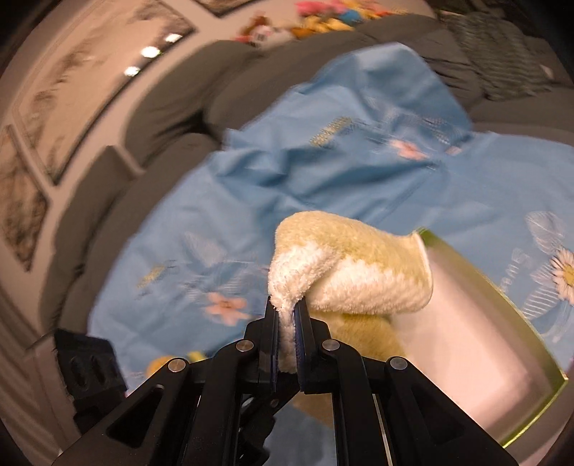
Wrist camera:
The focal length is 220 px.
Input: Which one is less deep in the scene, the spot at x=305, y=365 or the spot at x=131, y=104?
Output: the spot at x=305, y=365
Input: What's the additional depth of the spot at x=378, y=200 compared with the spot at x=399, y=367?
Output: 0.389 m
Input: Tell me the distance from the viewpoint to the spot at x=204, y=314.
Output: 0.459 m
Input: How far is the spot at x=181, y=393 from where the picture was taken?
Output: 0.053 m
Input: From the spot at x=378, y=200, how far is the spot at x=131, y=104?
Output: 0.864 m
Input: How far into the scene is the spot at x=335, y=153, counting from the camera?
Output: 0.403 m
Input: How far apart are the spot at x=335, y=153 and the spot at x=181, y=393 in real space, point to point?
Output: 0.438 m
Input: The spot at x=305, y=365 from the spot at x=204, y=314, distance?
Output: 0.447 m
